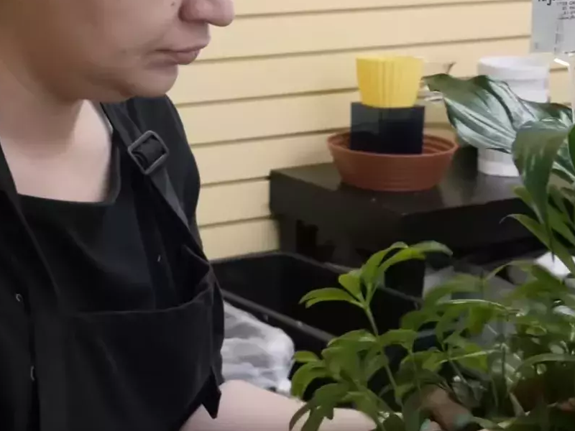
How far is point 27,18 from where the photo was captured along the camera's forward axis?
1208 millimetres

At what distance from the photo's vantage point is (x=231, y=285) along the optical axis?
116 inches

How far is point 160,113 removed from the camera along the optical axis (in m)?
1.53

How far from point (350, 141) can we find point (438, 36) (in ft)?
1.56

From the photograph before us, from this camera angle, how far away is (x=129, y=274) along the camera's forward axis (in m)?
1.32

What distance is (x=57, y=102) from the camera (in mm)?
1278

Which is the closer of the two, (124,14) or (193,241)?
(124,14)

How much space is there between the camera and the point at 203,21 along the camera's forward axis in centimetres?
123

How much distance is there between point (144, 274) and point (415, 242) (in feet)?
5.24

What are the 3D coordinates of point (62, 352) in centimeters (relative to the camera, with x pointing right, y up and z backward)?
(-20, -12, -121)

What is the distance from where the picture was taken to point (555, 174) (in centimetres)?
107

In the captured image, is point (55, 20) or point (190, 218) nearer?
point (55, 20)

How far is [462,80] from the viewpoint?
112 centimetres

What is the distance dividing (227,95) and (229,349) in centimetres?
90

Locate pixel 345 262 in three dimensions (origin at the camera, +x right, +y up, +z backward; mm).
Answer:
(126, -103, -3086)

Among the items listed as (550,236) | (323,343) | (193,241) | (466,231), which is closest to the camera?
(550,236)

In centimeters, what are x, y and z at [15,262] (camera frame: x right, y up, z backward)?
(-23, -4, -117)

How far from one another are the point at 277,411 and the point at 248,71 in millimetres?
1754

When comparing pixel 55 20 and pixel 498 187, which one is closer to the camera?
pixel 55 20

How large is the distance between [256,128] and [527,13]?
901mm

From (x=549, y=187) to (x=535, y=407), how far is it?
159mm

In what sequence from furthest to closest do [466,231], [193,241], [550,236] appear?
[466,231]
[193,241]
[550,236]

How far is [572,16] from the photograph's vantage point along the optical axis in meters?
2.21
